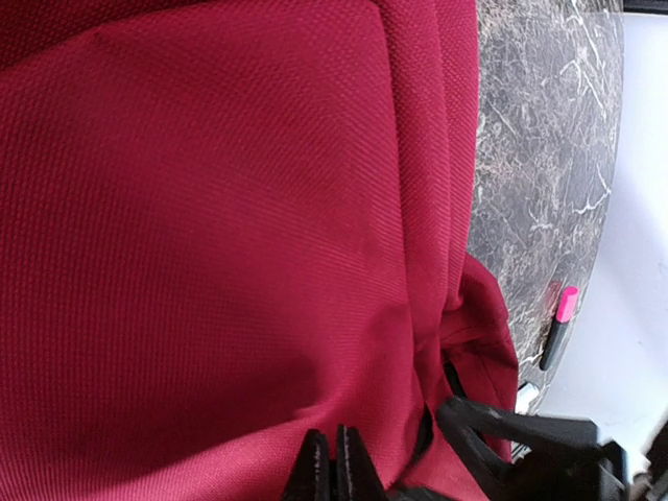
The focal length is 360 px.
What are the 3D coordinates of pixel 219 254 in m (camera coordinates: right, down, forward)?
(-0.020, 0.000, 0.068)

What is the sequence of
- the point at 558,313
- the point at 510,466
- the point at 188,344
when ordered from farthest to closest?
1. the point at 558,313
2. the point at 510,466
3. the point at 188,344

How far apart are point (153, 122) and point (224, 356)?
0.05m

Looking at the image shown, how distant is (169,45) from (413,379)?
5.32 inches

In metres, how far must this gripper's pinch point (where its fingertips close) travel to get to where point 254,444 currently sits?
0.02

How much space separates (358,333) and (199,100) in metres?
0.07

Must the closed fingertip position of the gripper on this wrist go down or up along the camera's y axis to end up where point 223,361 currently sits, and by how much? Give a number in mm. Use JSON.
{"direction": "up", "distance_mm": 30}

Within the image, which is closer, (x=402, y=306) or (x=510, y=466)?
(x=402, y=306)

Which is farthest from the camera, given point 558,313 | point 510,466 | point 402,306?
point 558,313

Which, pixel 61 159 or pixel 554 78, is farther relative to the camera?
pixel 554 78

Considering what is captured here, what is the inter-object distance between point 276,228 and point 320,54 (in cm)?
3.6

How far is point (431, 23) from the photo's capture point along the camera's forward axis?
0.231 feet

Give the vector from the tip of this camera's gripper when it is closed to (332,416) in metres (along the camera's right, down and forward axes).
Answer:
(0.000, -0.004, 0.009)

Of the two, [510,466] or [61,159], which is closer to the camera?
[61,159]

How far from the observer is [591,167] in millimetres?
283

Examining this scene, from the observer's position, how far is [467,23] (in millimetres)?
77

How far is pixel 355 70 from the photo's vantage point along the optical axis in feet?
0.22

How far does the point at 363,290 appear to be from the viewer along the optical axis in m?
0.10

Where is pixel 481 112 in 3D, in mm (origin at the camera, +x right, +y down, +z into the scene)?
(77, -68, 154)

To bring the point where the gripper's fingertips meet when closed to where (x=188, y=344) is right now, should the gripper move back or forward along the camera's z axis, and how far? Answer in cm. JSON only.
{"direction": "back", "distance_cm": 2.4}

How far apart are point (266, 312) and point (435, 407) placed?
0.363ft

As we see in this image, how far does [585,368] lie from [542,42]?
1.678 ft

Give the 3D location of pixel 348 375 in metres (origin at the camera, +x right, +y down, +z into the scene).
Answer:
(0.007, 0.037, 0.102)

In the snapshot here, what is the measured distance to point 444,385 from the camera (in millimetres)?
156

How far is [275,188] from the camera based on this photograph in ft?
0.23

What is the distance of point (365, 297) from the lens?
0.328ft

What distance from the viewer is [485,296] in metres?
0.14
